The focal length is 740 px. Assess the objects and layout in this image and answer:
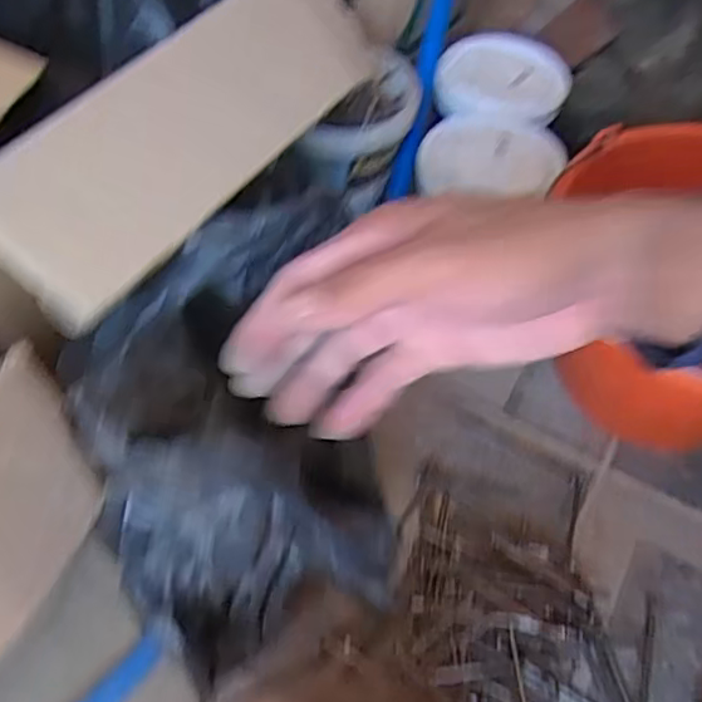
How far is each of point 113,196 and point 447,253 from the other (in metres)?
0.24

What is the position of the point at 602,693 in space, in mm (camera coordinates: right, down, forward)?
(161, 219, 475)

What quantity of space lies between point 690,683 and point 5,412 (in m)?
0.45

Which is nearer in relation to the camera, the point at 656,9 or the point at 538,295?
the point at 538,295

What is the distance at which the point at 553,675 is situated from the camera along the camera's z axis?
0.48m

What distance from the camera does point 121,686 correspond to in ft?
1.53

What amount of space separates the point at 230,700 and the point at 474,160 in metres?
0.41

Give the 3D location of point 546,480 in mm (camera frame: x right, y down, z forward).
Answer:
(148, 98, 561)

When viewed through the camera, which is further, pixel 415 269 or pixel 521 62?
pixel 521 62

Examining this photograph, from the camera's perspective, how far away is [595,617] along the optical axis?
1.618 ft

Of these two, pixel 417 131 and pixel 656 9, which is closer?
pixel 417 131

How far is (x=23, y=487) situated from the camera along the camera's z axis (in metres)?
0.38

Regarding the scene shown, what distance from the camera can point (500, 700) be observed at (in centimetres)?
46.8

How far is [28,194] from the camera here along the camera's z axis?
1.296 feet

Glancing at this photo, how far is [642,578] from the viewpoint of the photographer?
0.52m

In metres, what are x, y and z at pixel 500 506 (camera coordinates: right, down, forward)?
(0.110, 0.114, 0.544)

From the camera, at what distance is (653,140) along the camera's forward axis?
54.6 centimetres

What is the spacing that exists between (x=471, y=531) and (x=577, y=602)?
0.269 ft

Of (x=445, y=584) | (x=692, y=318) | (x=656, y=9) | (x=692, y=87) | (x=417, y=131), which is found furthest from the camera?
(x=656, y=9)

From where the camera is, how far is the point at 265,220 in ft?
1.34

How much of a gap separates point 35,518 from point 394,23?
1.702 ft

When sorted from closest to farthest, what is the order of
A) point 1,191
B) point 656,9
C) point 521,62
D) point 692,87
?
point 1,191, point 521,62, point 692,87, point 656,9

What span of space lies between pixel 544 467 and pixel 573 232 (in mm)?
339
